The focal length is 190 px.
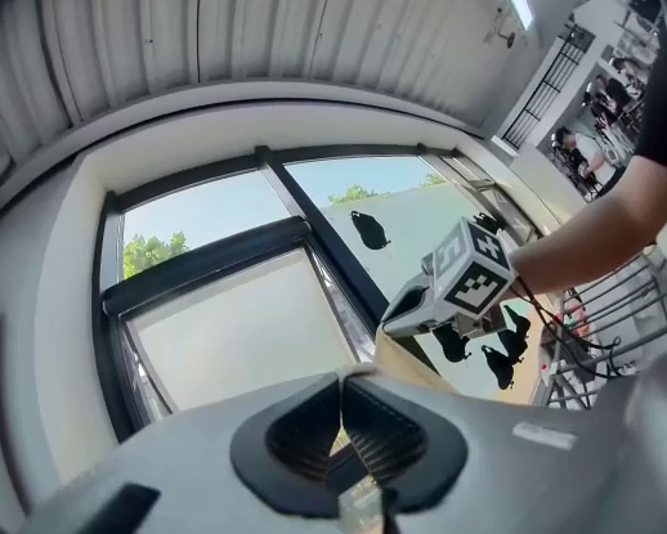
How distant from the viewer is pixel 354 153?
1.47 metres

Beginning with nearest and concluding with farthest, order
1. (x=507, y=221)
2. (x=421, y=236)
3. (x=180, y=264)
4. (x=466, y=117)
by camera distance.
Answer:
(x=180, y=264) → (x=421, y=236) → (x=507, y=221) → (x=466, y=117)

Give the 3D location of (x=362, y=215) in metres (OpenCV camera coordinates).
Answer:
(0.162, -0.292, 1.079)

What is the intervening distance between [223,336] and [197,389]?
9.49 inches

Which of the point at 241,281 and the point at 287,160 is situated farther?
the point at 287,160

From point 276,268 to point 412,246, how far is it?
2.398 ft

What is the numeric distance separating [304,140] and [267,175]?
433 millimetres

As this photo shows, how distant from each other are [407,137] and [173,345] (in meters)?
2.40

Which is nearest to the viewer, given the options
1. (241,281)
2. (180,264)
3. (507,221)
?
(180,264)

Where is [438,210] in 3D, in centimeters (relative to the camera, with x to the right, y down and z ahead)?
(77.9, -43.0, 133.3)

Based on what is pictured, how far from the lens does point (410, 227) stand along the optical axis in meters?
1.13

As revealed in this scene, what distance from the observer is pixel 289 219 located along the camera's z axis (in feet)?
2.76

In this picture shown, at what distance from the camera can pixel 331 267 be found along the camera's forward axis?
2.516ft

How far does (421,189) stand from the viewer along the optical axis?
4.739 feet

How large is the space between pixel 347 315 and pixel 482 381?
0.74 metres

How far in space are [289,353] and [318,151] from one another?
4.443 ft

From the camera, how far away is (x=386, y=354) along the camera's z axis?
0.28 metres

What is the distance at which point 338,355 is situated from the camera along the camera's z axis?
75.5cm

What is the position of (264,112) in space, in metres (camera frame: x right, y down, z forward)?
(-0.395, -0.895, 0.937)

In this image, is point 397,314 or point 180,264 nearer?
point 397,314

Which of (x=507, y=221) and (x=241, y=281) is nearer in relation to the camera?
(x=241, y=281)

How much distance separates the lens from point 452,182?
1736 millimetres

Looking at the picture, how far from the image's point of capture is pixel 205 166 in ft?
3.29
